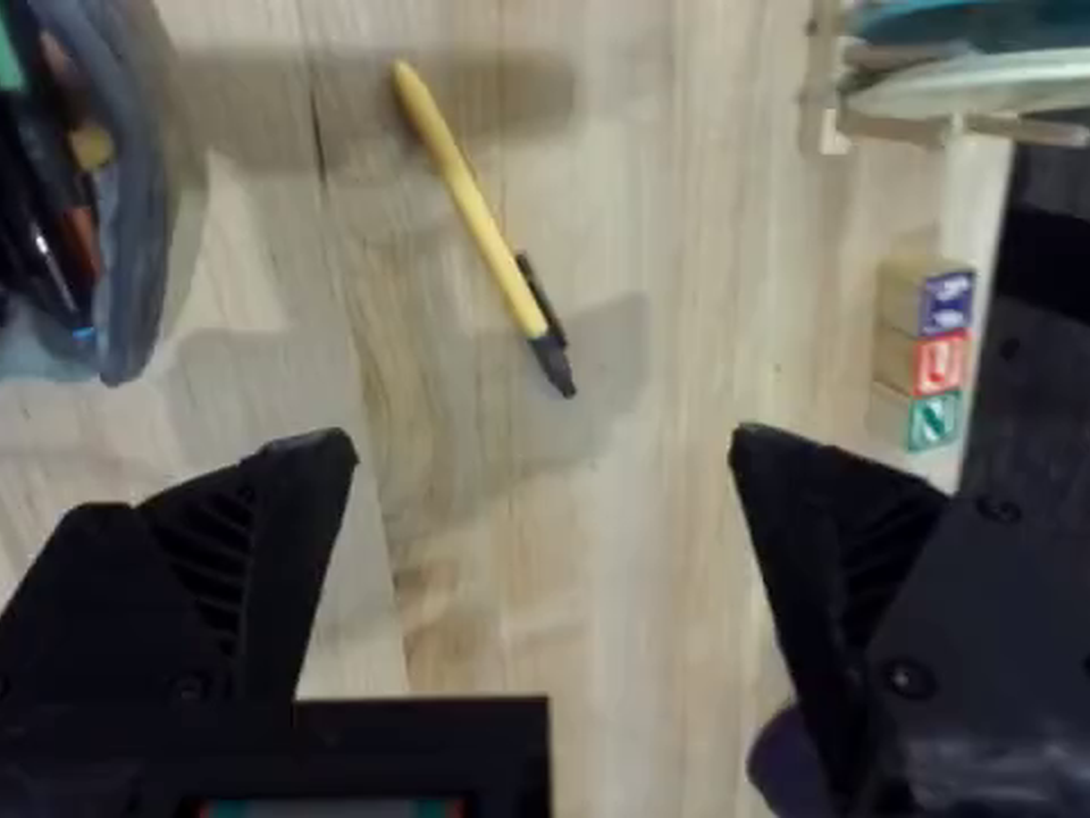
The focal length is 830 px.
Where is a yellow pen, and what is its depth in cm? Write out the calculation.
Position in the image: (534, 316)
Edges: (400, 63), (574, 392)
Apparent span = √((574 − 400)² + (392 − 63)²) = 372 px
Physical span ≈ 14.4 cm
Depth = focal length × physical span / apparent span = 830 × 14.4 / 372 = 32.1 cm
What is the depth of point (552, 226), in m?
0.33
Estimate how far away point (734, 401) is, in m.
0.39
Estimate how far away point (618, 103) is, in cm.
31.8
